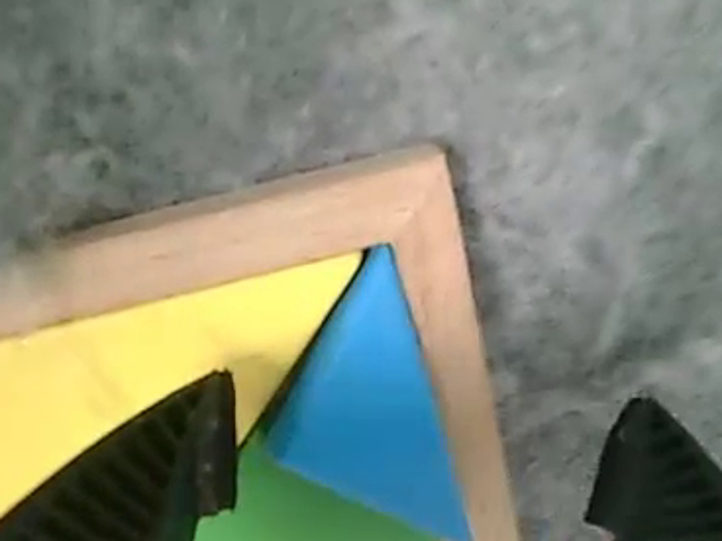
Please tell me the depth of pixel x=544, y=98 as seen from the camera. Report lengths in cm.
around 12.8cm
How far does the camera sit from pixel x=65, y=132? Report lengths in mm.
around 121mm
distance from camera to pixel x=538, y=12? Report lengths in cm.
around 12.3cm
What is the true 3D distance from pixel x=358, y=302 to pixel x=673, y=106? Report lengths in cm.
around 5.3cm
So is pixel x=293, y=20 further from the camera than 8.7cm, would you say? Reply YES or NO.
YES
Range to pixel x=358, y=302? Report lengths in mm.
around 126mm
